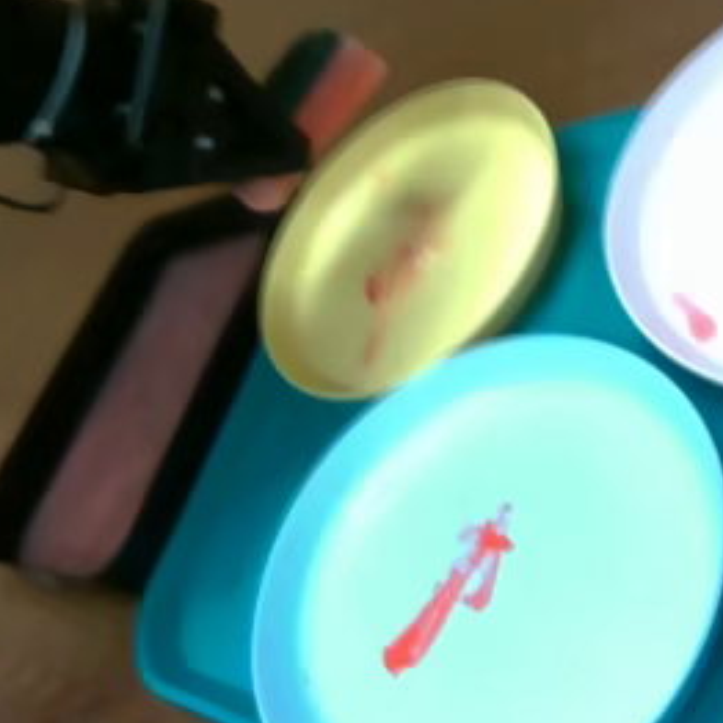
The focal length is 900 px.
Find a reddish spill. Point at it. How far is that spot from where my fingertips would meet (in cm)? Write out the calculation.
Where the fingertips would meet: pixel (310, 607), depth ≈ 9.5 cm
Reddish spill: pixel (489, 539), depth ≈ 33.0 cm
Ahead = object depth - fingertip depth = 33.0 - 9.5 = 23.5 cm
Right of the fingertips ≈ 6.6 cm
Down from the fingertips ≈ 6.1 cm
Total distance = √(ahead² + right² + down²) = √(23.5² + 6.6² + 6.1²) = 25.2 cm
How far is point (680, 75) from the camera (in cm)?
37.3
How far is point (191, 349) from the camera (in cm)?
58.2
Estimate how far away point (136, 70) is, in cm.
33.4
